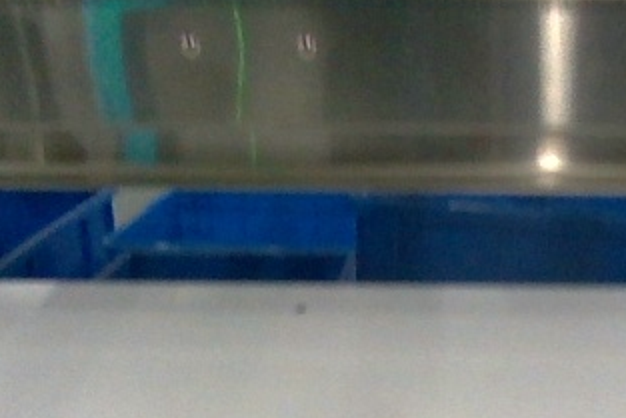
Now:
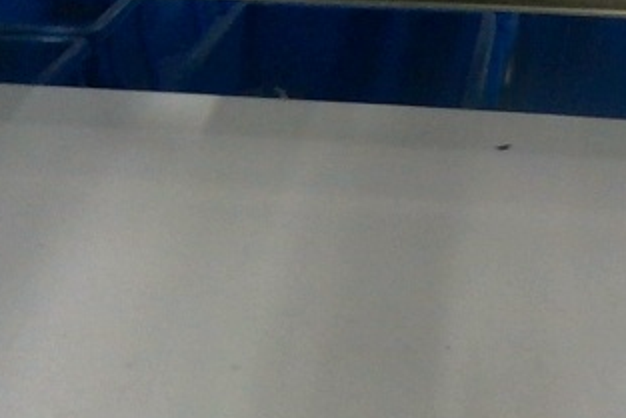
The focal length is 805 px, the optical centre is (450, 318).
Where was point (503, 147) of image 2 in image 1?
[300, 308]
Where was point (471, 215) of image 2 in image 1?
[264, 358]
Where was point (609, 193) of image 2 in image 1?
[386, 337]
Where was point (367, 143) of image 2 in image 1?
[182, 309]
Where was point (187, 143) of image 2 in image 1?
[21, 316]
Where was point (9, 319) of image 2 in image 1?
out of view
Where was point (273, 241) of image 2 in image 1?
[83, 385]
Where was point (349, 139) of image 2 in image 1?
[167, 307]
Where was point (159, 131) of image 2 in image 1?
out of view
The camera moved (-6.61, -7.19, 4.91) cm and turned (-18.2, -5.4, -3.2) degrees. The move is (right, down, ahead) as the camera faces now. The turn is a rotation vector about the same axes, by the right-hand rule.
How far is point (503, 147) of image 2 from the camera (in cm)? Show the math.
Same point in image 1: (300, 308)
Lens distortion: small
With the camera's turn undone = (300, 308) rotated by (18.2, 5.4, 3.2) degrees = (380, 37)
Disparity in x = 380 - 503 = -123 px
Pixels from centre = 380 - 450 = -70 px
Depth = (focal length × move right - pixels from centre × move ahead) / disparity = (805 × (-6.61) - (-70) × 4.91) / (-123) = (-5321.05 - (-343.7)) / (-123) = -4977.35 / (-123) = 40.5 cm
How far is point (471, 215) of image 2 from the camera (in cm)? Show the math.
Same point in image 1: (264, 358)
Lens distortion: small
With the camera's turn undone = (264, 358) rotated by (18.2, 5.4, 3.2) degrees = (343, 90)
Disparity in x = 343 - 471 = -128 px
Pixels from centre = 343 - 450 = -107 px
Depth = (focal length × move right - pixels from centre × move ahead) / disparity = (805 × (-6.61) - (-107) × 4.91) / (-128) = (-5321.05 - (-525.37)) / (-128) = -4795.68 / (-128) = 37.5 cm
